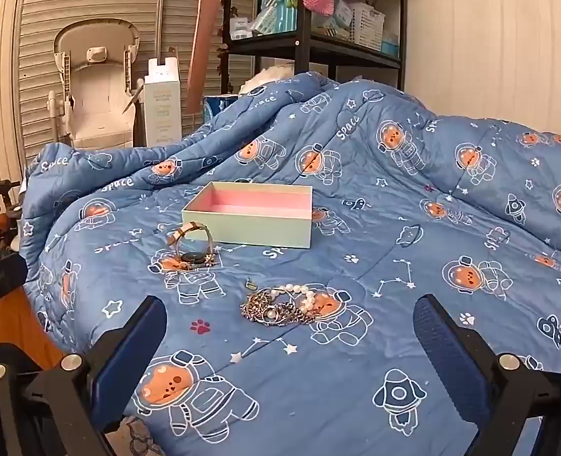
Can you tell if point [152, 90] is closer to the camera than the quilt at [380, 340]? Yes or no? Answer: No.
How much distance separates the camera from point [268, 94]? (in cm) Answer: 76.6 centimeters.
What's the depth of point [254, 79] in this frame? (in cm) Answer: 104.3 centimeters.
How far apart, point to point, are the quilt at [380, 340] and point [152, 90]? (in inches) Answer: 34.5 inches.
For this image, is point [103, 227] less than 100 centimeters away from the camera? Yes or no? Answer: Yes.
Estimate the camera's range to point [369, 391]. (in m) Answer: 0.232 meters.
